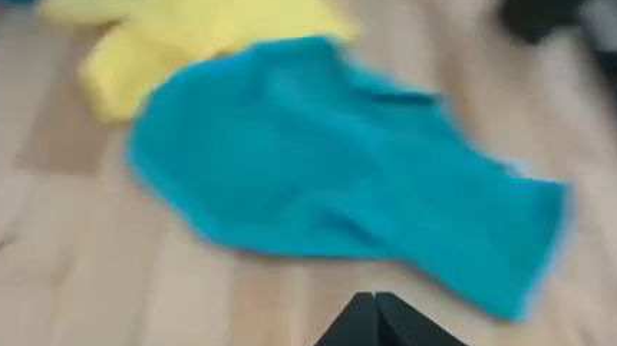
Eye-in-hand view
1. Nudging the yellow towel at (x=192, y=13) so it sits nearer the image's vertical centre line means moving it which way, left or right?
right
2. To centre the yellow towel at (x=192, y=13) in a zoomed-in view, which direction should the image itself be dragged, left or right?
right
